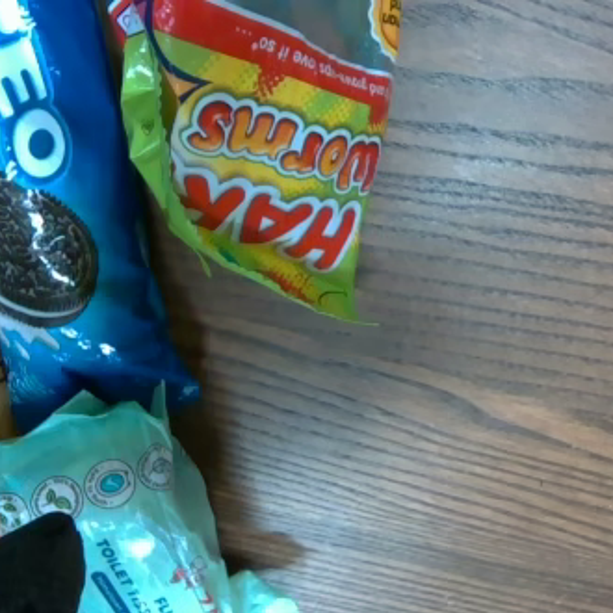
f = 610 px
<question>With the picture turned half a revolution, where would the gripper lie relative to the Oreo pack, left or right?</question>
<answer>left</answer>
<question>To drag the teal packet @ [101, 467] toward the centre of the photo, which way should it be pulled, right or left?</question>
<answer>right</answer>
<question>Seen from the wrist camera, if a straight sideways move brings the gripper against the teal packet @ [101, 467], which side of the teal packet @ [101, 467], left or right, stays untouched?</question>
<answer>left</answer>
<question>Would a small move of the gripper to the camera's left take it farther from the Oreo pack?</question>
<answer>no</answer>
